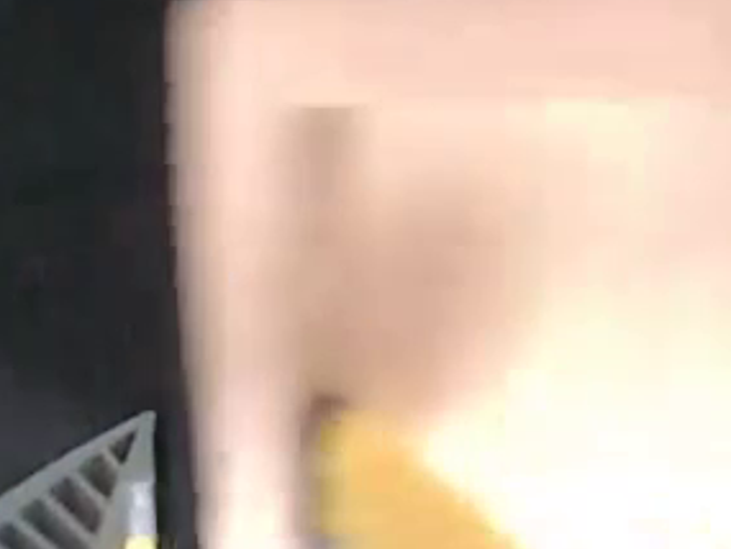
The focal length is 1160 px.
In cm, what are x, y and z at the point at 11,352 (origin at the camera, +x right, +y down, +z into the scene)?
(-4.2, 0.9, 13.6)

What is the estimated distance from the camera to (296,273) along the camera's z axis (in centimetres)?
13.0

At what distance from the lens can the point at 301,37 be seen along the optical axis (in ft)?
0.40

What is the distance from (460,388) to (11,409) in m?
0.05

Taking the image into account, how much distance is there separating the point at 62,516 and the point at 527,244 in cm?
5.9

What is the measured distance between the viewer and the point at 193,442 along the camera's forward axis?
0.14 meters

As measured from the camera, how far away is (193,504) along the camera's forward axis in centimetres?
14.0

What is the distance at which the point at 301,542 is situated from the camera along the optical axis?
0.454 ft

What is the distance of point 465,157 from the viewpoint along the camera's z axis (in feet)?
0.42

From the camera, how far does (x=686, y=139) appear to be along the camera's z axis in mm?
127

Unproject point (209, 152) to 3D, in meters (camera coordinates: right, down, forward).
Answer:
(-0.017, -0.013, 0.125)

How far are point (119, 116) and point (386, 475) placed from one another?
1.92 inches

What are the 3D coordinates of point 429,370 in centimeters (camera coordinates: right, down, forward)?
(0.7, 1.1, 13.5)

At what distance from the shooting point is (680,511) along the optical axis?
0.14 m

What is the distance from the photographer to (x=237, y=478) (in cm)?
13.6

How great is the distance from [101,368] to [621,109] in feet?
0.22

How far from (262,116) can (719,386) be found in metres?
0.06

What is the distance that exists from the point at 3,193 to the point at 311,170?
36 millimetres
